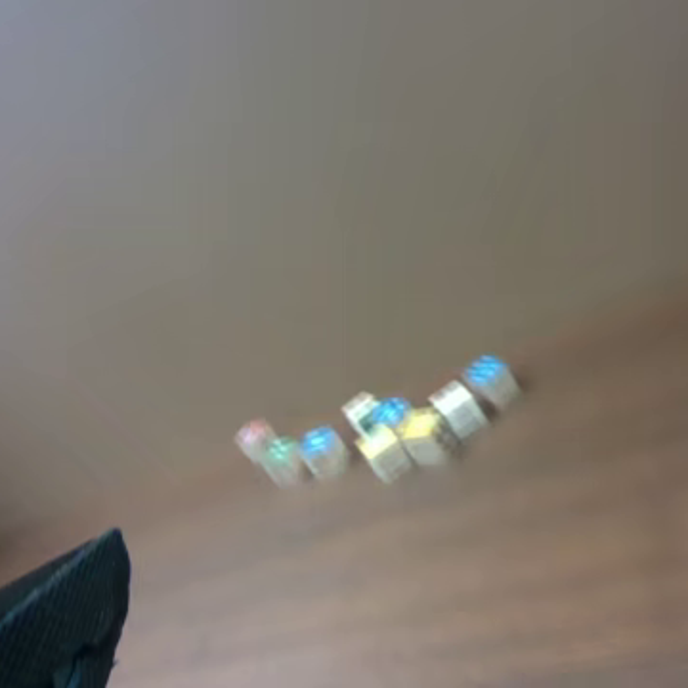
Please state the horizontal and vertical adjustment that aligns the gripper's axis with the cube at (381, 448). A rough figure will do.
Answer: 4 cm left; 23 cm down
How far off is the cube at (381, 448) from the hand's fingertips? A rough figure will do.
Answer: 43 cm
